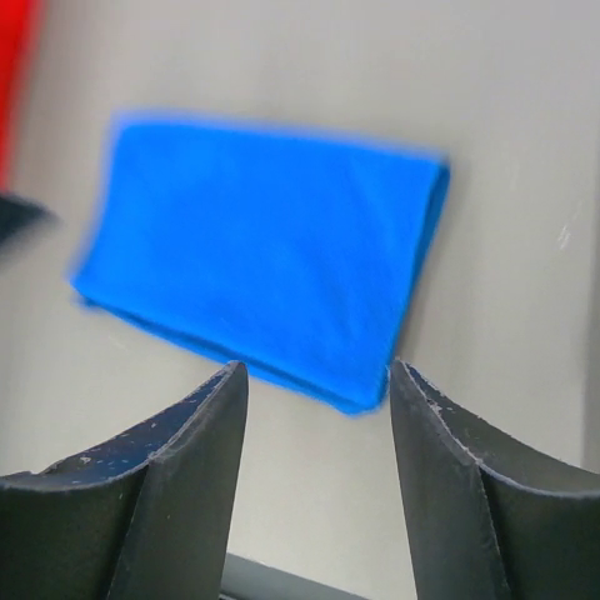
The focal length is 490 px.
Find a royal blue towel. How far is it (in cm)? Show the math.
Pixel: (264, 246)
Edges: (219, 359), (291, 130)
Apparent size = √((291 - 219)² + (359 - 130)²) = 240 px
True size ≈ 18.7 cm
Depth = focal length · true size / apparent size = 490 · 18.7 / 240 = 38.2 cm
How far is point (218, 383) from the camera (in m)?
0.121
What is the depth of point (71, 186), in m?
0.503
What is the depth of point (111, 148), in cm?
45.0
